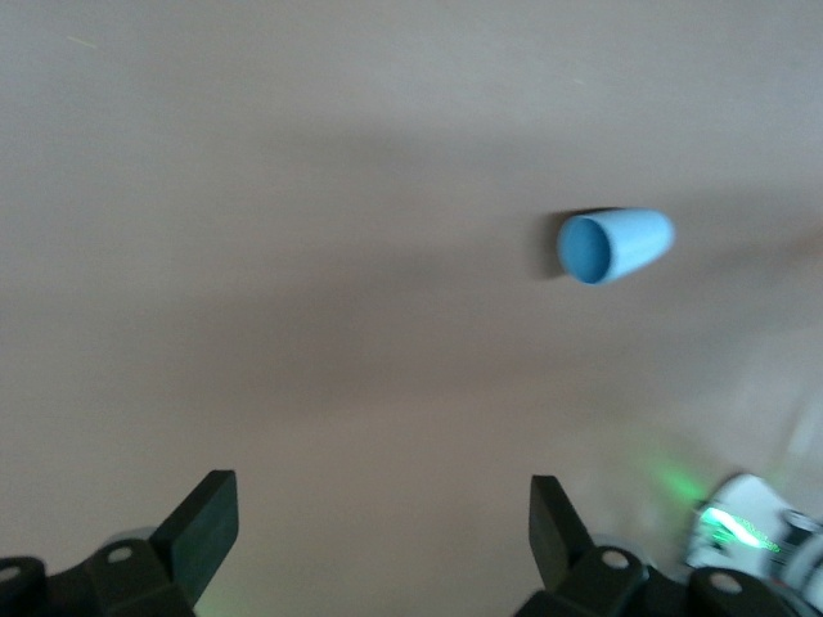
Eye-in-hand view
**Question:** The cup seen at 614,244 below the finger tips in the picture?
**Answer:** no

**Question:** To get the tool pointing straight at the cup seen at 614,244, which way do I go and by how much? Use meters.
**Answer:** 0.212 right, 0.102 up

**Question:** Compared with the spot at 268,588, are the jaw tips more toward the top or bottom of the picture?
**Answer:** top

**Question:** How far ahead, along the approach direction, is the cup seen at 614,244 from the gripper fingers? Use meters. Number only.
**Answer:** 0.352

